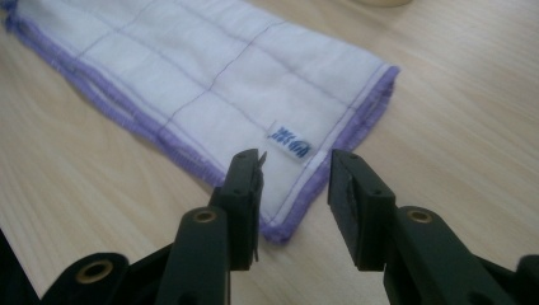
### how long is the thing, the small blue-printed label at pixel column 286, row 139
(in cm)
2.9

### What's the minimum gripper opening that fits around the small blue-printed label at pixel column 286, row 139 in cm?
1.3

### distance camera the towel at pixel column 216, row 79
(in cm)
19.2

